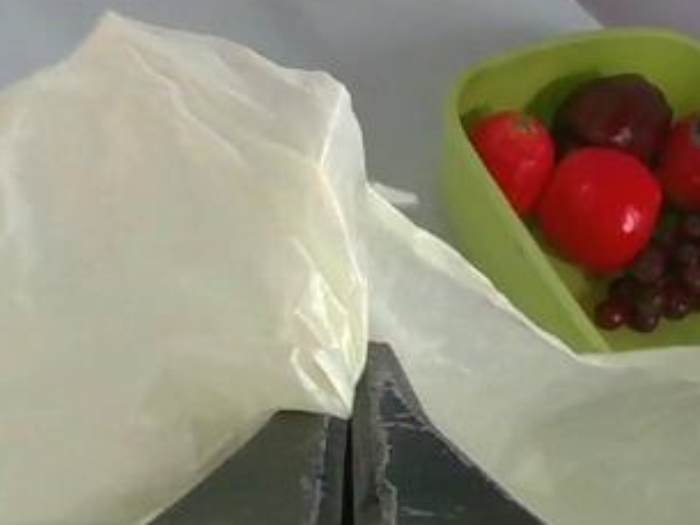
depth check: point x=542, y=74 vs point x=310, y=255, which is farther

Point x=542, y=74

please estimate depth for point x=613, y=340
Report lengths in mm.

638 millimetres

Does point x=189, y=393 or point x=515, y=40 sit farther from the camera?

Point x=515, y=40

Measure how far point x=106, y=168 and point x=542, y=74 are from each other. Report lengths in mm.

569 millimetres

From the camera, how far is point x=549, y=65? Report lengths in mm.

682 millimetres

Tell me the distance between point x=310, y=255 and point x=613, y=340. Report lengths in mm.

530 millimetres

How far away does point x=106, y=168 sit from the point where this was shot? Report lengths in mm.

156 millimetres

